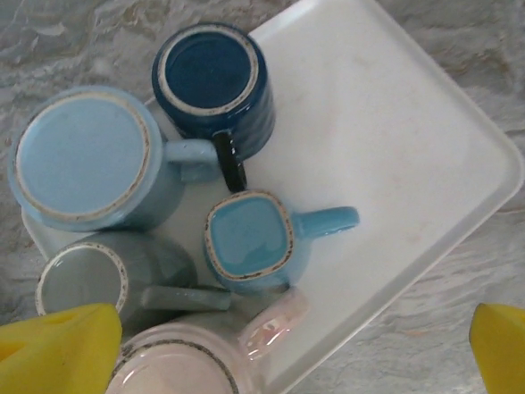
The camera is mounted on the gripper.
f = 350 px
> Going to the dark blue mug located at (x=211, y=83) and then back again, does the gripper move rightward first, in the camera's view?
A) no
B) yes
A) no
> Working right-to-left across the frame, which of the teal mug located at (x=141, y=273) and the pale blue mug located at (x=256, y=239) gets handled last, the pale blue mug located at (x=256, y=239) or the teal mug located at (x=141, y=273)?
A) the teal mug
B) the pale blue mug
A) the teal mug
